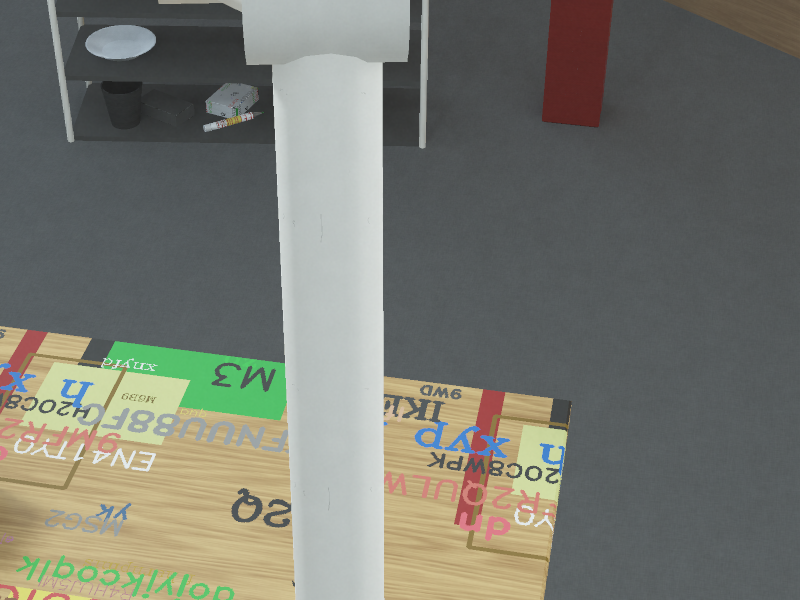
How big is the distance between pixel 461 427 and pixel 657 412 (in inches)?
52.80

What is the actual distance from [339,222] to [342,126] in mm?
39

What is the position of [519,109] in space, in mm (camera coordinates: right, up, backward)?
(253, 404, -3224)

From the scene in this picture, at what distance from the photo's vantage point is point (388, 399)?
4.002 feet

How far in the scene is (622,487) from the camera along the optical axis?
2.345m

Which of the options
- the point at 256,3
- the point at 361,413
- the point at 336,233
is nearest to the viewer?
the point at 256,3

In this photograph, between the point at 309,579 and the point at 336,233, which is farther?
the point at 309,579

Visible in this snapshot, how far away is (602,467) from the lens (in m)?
2.379

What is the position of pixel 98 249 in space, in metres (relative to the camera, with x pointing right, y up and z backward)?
(-0.559, 0.094, -2.817)

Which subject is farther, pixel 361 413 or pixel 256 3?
pixel 361 413

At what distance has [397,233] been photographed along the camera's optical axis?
9.403 feet

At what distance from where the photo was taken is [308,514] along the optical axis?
646 mm

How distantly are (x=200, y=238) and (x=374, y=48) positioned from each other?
234.6 cm

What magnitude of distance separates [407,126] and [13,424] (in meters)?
2.031

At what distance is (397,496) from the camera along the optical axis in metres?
1.135

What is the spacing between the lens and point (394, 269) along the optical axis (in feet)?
9.113

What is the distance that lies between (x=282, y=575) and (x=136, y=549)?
0.109 metres

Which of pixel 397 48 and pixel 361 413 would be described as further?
pixel 361 413

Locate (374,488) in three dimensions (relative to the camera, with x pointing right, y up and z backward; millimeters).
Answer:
(-11, -80, -644)

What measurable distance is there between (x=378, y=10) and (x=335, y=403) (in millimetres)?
169

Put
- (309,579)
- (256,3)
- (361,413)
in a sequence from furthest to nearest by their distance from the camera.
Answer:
1. (309,579)
2. (361,413)
3. (256,3)

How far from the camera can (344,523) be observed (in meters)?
0.644

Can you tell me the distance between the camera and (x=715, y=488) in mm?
2346
